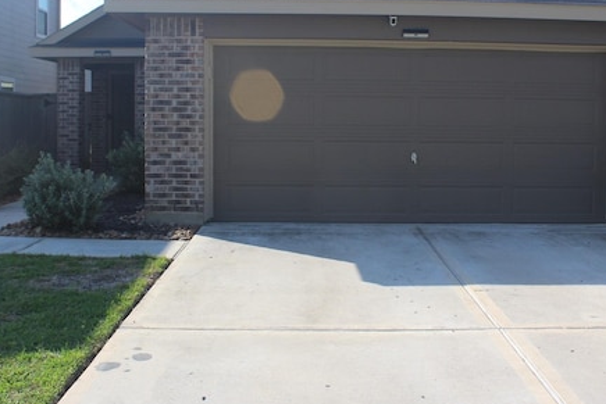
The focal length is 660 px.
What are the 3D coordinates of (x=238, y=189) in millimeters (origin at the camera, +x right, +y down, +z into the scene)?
(-868, -173, 9012)

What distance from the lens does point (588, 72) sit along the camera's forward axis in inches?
347

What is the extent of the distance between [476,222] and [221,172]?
11.5 feet

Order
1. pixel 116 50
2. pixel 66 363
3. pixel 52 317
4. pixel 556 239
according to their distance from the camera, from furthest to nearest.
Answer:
pixel 116 50 → pixel 556 239 → pixel 52 317 → pixel 66 363

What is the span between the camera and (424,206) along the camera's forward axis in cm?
895

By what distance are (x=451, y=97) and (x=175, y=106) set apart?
12.0 ft

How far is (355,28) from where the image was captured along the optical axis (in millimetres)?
8514

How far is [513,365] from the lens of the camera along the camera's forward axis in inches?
170

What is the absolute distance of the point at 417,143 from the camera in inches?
349

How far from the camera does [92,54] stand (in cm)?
1326

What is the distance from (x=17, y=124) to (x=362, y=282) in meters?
10.2

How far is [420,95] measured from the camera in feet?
29.0

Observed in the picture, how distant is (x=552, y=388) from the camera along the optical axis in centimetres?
398

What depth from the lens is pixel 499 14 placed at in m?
8.14

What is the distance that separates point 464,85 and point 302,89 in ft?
7.23

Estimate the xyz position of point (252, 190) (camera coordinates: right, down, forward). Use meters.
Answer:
(-0.68, -0.15, 9.01)

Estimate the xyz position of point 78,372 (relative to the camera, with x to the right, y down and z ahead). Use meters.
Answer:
(-1.38, 1.05, 4.23)

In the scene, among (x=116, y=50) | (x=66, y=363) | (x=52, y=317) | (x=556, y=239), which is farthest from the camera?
(x=116, y=50)

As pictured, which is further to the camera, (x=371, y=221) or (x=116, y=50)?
(x=116, y=50)

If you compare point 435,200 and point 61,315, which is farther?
point 435,200

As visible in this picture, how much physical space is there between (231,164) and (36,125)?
7.67m

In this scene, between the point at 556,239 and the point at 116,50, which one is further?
the point at 116,50

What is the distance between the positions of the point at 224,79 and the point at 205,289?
12.2 feet
